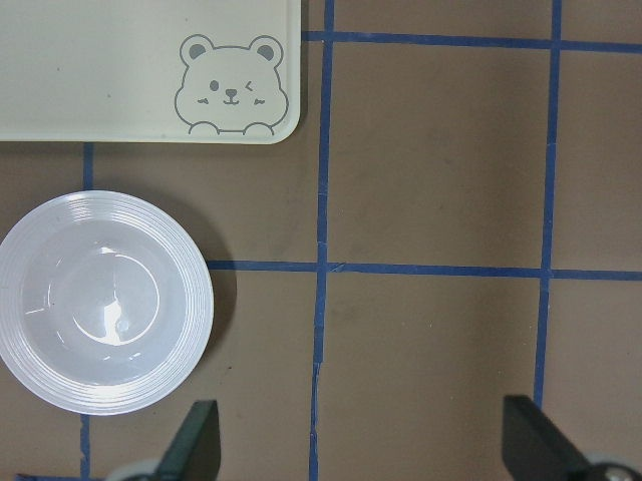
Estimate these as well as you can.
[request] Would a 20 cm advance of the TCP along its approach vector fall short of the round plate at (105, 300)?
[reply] yes
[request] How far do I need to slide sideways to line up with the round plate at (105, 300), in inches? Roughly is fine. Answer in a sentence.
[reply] The lateral move that lines the hand up with the round plate at (105, 300) is 9 in left.
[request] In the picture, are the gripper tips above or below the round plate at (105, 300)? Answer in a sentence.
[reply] The gripper tips appear below the round plate at (105, 300) in the picture.
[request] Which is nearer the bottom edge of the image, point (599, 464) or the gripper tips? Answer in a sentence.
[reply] Point (599, 464) is closer to the bottom edge than the gripper tips.
